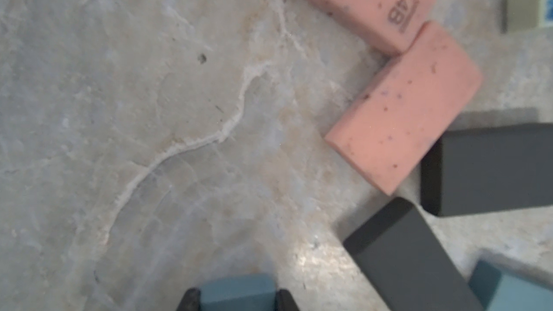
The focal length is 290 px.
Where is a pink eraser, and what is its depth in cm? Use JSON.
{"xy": [390, 126], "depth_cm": 8.5}
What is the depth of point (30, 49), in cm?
8.4
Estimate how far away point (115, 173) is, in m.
0.090
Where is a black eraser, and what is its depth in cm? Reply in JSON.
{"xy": [489, 170], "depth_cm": 9.0}
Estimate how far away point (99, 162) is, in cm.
8.9
